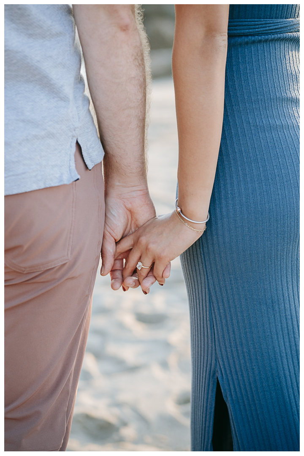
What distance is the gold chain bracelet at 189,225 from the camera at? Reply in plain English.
It's about 103.2 centimeters away.
